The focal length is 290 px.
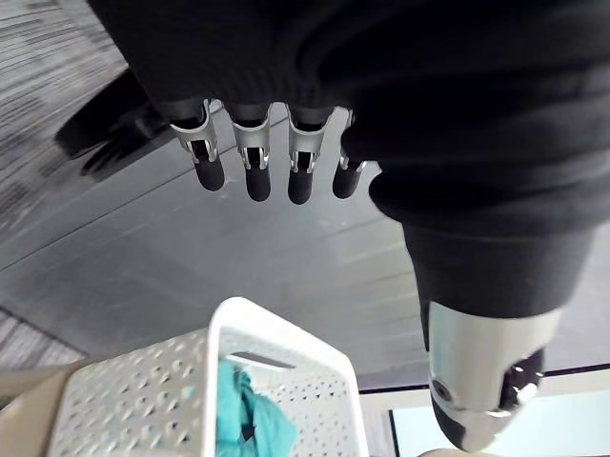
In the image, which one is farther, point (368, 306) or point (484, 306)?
point (368, 306)

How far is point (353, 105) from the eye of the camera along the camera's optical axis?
0.202 feet

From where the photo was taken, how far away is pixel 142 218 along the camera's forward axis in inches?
12.44

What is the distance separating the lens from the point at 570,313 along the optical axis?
50.0cm

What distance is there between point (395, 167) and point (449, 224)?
0.68 inches

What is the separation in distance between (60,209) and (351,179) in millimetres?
329

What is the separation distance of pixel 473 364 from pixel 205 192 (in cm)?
27.3

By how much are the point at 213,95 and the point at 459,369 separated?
11.1cm

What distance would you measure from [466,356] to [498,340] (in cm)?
1.2

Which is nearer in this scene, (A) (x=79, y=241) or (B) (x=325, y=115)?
(B) (x=325, y=115)

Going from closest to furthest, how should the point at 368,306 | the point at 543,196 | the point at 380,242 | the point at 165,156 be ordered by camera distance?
1. the point at 543,196
2. the point at 165,156
3. the point at 380,242
4. the point at 368,306

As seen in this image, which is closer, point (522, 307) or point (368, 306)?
point (522, 307)

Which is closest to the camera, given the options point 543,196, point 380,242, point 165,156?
point 543,196

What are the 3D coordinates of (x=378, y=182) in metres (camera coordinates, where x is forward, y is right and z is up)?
(0.071, 0.016, 0.014)

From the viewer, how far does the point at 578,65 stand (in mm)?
40

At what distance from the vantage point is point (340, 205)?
0.985 ft

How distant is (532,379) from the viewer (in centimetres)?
8.8

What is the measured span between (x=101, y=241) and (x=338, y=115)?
0.31 m

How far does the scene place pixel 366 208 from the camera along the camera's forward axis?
0.988ft

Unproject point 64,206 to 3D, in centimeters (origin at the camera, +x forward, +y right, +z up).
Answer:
(30.6, -26.4, 3.4)

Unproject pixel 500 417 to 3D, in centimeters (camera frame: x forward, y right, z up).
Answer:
(9.7, 6.4, -6.1)

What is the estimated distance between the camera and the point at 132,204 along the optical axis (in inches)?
11.95

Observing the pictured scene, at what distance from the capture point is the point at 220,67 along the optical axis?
67 millimetres
